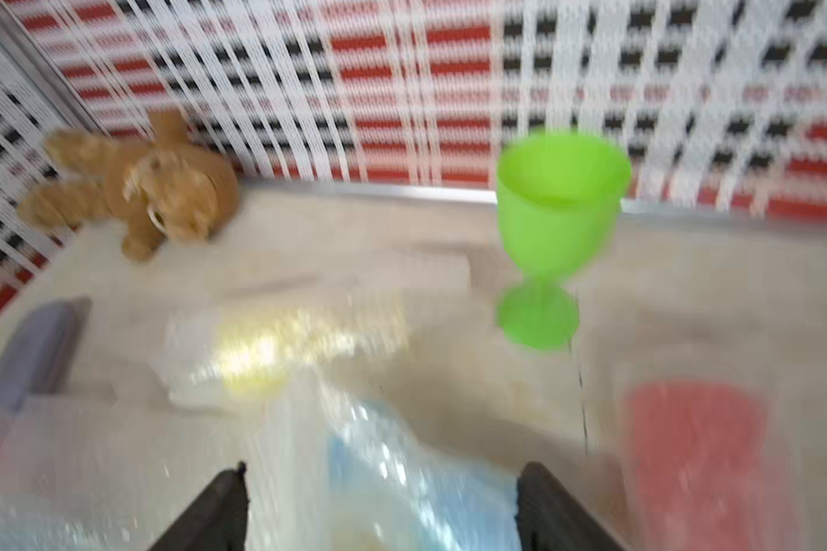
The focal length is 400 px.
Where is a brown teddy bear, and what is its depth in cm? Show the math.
Pixel: (163, 186)
Edge pixels: (18, 210), (232, 171)
Apparent size = √((232 - 18)² + (210 - 171)²) = 218 px
Actual size ≈ 30.0 cm
Depth = focal length · actual size / apparent size = 400 · 30.0 / 218 = 55.0 cm
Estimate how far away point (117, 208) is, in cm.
56.3
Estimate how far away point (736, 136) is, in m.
0.40
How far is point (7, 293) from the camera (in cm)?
62.0
